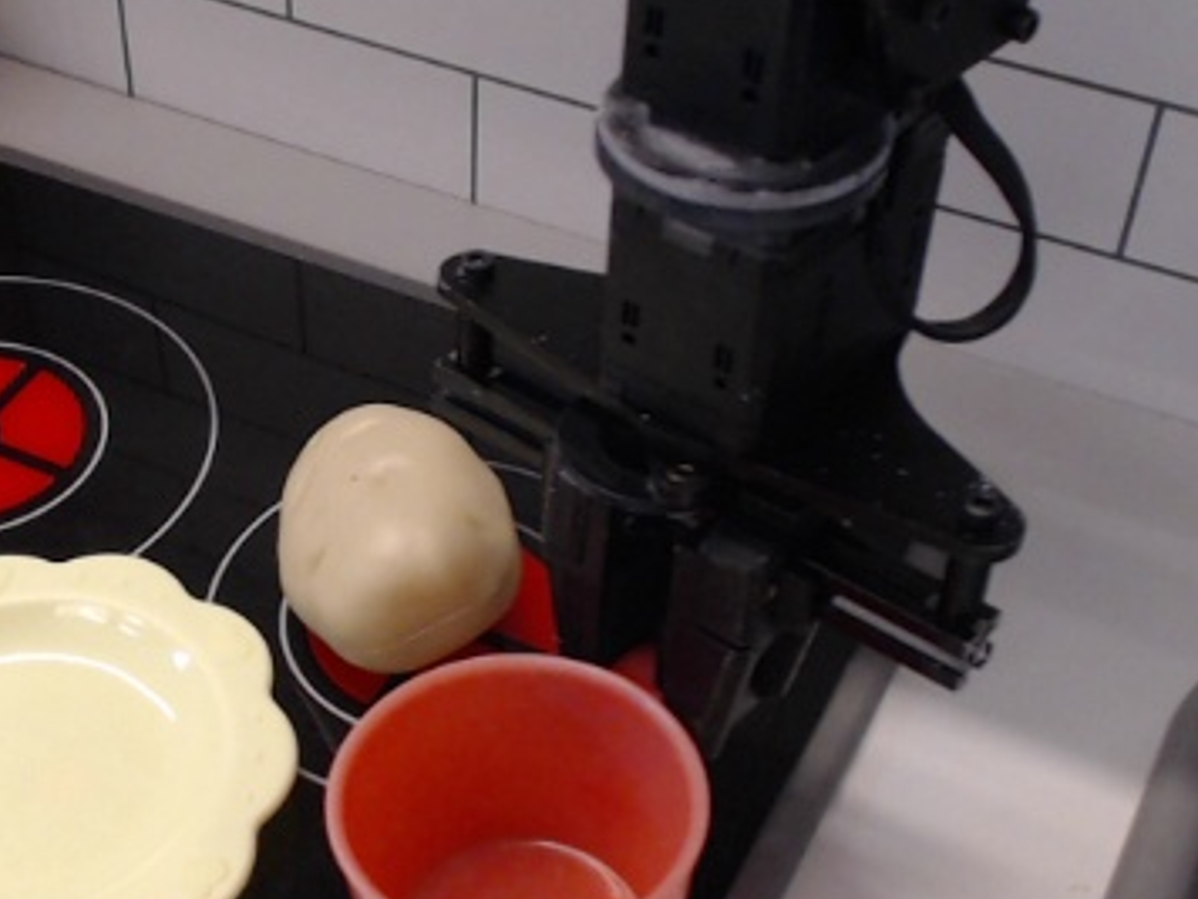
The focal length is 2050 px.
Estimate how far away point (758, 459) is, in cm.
29.6
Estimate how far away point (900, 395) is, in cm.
30.7
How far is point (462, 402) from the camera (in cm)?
34.3
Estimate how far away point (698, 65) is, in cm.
26.4
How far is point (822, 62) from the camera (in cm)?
25.6
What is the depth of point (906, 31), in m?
0.25
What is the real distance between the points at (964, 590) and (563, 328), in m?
0.07
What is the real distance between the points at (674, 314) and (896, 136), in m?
0.04
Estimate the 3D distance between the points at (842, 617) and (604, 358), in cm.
5.3
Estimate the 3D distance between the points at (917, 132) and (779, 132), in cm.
3.7
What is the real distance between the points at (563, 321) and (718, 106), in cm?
6.2
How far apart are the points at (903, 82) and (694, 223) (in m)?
0.03
